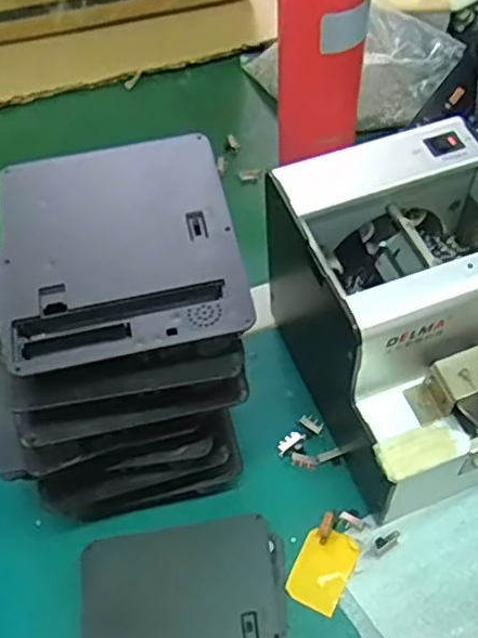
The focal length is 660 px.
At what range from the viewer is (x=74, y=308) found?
0.322 m

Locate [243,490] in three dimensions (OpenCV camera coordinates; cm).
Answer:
(0.4, 11.2, 42.2)

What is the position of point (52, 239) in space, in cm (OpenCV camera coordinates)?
(-9.0, -3.6, 34.8)

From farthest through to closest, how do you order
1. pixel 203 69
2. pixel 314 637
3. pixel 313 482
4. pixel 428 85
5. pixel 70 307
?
pixel 203 69
pixel 428 85
pixel 313 482
pixel 314 637
pixel 70 307

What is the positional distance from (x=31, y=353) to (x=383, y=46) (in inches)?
17.67

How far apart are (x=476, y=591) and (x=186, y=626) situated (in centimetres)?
17.3

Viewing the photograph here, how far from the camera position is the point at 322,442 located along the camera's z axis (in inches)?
17.20

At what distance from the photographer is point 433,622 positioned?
366 mm

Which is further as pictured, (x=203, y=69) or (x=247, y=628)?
(x=203, y=69)

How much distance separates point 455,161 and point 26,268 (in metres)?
0.238

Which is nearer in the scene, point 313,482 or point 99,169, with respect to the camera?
point 99,169

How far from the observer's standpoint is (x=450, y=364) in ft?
1.160

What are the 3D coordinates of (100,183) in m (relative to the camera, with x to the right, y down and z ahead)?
(-0.071, -0.069, 0.373)

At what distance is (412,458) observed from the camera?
34.5cm

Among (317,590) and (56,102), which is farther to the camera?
(56,102)

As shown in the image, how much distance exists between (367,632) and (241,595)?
0.260 ft

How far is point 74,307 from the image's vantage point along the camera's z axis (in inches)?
12.67

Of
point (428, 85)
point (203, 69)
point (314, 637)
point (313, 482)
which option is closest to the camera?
point (314, 637)

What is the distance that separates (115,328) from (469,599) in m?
0.260

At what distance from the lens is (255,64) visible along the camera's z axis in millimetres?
683

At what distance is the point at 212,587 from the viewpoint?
368mm

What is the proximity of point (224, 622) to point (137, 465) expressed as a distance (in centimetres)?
10.1

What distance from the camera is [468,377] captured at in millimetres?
345
